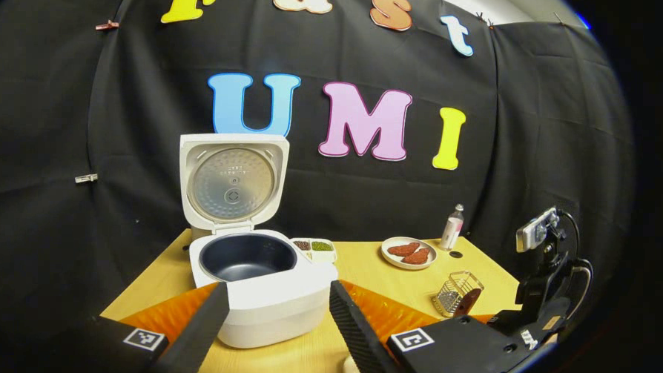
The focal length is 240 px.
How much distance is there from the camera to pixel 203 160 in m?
0.41

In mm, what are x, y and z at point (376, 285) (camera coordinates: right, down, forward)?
(132, 296, 577)

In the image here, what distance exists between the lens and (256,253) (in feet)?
1.72

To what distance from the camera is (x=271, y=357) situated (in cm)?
30.1

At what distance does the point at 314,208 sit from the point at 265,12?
867 mm

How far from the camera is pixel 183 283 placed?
1.467 feet

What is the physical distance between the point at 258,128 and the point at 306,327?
68.0 cm

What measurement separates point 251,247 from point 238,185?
17.1cm

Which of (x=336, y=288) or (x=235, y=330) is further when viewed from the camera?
(x=235, y=330)

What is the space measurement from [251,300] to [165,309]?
217 mm

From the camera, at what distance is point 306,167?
0.83m

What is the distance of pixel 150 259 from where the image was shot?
2.481 ft

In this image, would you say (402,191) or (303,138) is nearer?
(303,138)

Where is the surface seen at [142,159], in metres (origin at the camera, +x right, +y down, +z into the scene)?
(-0.677, -0.108, 0.657)

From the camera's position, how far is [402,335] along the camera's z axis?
0.08 metres

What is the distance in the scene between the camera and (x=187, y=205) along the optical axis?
41.8cm

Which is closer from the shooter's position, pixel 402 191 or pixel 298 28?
pixel 298 28

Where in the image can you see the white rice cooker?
[275,298]
